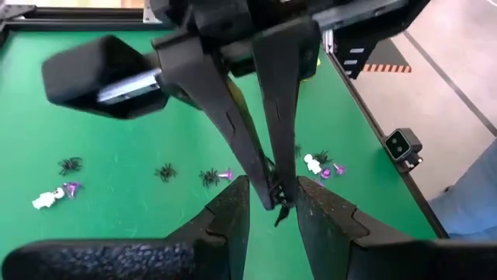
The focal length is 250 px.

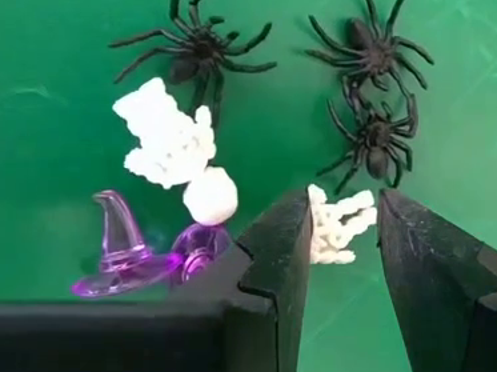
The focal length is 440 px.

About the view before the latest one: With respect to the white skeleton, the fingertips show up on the right side of the frame.
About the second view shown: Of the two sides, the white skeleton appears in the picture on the right.
